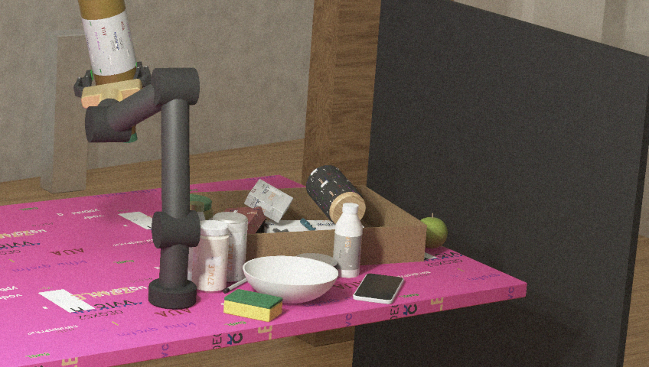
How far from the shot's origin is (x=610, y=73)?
4.015m

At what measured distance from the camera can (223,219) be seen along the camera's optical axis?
3.723 m

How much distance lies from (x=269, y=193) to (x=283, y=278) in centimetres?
29.4

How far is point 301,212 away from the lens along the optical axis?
4.170m

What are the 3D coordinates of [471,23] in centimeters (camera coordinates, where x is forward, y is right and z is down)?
(435.0, 31.7, -34.7)

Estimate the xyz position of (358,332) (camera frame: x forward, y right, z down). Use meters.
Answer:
(4.795, 0.081, 0.355)

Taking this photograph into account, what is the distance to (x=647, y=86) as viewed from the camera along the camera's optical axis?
3935mm

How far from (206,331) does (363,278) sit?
43.9 centimetres

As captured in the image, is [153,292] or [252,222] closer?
[153,292]

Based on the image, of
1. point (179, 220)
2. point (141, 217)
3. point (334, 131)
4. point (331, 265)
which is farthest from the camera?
point (334, 131)

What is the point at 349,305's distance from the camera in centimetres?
367.4

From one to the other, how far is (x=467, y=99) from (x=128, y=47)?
2.751 ft

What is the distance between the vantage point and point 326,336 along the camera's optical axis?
5621 mm

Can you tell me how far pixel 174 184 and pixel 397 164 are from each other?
114.3cm

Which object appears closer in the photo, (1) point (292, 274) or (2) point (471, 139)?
(1) point (292, 274)

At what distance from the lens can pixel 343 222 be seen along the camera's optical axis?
381.5 centimetres

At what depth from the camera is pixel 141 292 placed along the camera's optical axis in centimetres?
366.1

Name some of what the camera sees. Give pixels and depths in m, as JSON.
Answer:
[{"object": "bottle", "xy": [109, 42], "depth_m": 3.891}]
